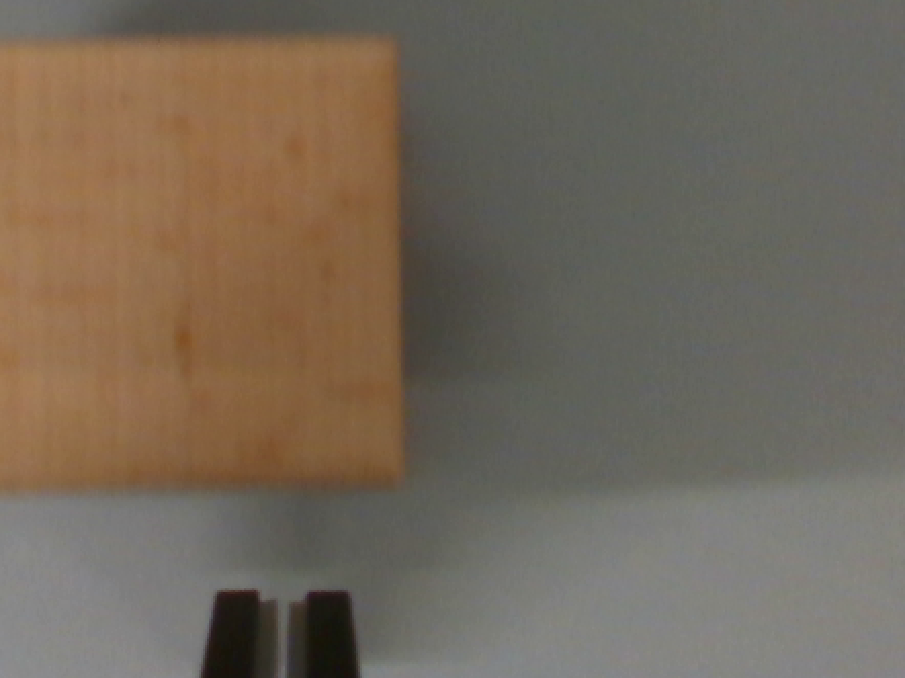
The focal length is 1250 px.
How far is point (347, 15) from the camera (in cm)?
16.5
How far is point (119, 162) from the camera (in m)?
0.12
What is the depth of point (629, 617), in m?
0.17
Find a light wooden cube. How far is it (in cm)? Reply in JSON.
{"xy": [181, 205], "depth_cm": 12.2}
